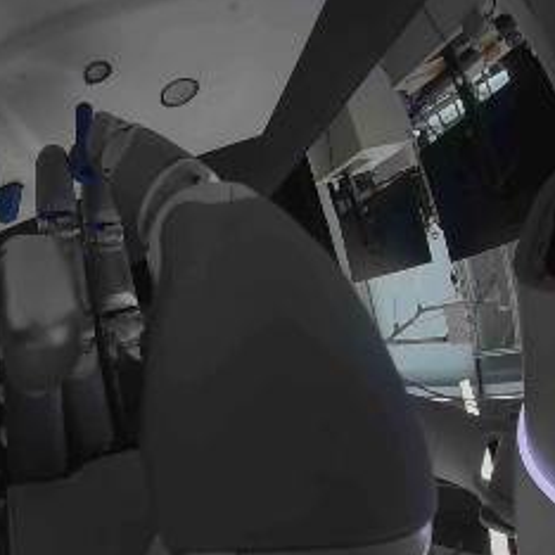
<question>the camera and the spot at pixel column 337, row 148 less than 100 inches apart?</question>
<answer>yes</answer>
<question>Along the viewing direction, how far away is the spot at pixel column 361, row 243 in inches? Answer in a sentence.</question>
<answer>The depth of the spot at pixel column 361, row 243 is 75.4 inches.</answer>
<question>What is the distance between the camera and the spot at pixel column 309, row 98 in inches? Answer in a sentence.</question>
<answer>The spot at pixel column 309, row 98 sits 10.3 inches from the camera.</answer>
